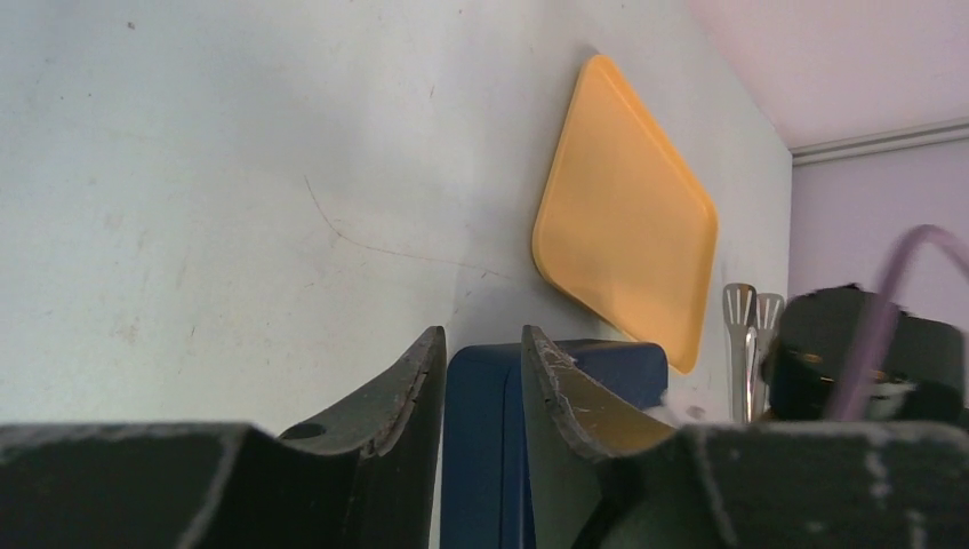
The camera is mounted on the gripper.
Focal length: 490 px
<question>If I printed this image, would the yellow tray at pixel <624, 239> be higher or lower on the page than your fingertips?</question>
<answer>The yellow tray at pixel <624, 239> is higher in the image.</answer>
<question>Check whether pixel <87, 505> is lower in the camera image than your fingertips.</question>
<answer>Yes.</answer>
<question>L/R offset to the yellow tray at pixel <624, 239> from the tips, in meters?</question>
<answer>Approximately 0.136 metres to the right.</answer>
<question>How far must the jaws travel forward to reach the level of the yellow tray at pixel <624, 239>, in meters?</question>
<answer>About 0.248 metres.</answer>
